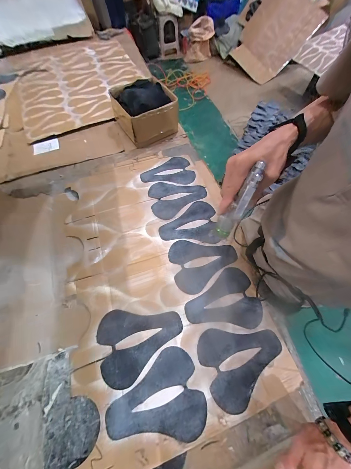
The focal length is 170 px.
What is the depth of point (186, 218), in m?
0.666
